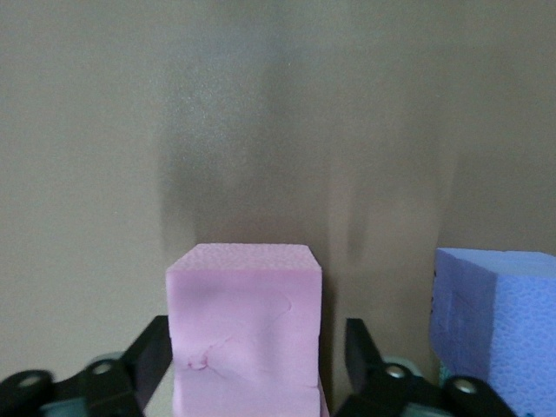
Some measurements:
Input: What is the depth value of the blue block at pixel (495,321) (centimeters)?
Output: Maybe 13.4 centimeters.
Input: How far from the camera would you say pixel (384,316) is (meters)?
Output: Maybe 0.192 meters.
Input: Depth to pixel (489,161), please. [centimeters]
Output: That's 18.4 centimeters.
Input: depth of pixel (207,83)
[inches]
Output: The camera is 7.0 inches from pixel (207,83).
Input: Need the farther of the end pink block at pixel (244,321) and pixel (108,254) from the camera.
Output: It would be pixel (108,254).
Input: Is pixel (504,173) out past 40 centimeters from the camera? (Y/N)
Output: N
